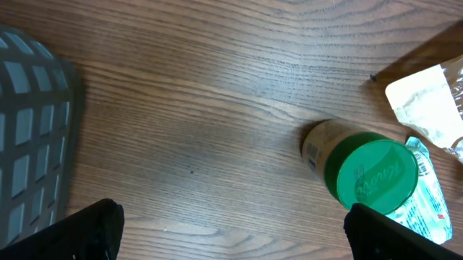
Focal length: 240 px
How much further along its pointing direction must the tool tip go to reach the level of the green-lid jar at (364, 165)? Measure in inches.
About 3.1 inches.
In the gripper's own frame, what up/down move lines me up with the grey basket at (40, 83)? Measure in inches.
The up/down offset of the grey basket at (40, 83) from the tool axis, in the gripper's frame, is 1.2 inches up.
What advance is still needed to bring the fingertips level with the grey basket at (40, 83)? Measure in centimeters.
Something like 8.5 centimeters.
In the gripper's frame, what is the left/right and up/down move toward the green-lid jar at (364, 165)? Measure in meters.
The gripper should go 0.101 meters to the right and 0.030 meters down.
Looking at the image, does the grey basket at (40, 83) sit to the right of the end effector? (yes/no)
No.
